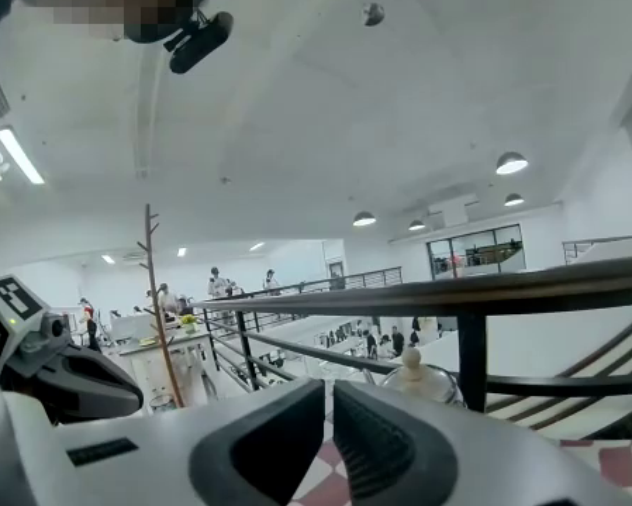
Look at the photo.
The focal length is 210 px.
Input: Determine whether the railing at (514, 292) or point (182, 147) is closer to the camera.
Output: the railing at (514, 292)
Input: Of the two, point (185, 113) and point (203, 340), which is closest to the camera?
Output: point (203, 340)
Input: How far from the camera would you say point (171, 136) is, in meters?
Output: 2.78 m
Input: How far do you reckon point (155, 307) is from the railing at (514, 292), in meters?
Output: 1.59 m
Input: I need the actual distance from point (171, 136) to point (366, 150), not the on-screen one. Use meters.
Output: 3.42 m
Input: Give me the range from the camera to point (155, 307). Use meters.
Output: 1.11 m
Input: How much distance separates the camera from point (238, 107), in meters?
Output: 2.72 m
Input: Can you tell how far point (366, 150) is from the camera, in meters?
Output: 4.00 m
